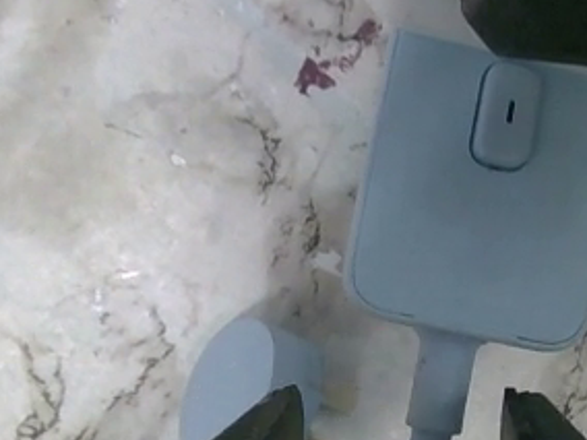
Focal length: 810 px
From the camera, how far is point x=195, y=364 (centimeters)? 21.0 centimeters.
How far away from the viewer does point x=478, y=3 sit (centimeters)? 10.5 centimeters.
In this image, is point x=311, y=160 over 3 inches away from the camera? Yes.
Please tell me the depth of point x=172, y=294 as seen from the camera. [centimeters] 21.1 centimeters.
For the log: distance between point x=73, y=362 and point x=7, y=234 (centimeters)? 3.5 centimeters.
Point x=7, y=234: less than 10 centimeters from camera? No.
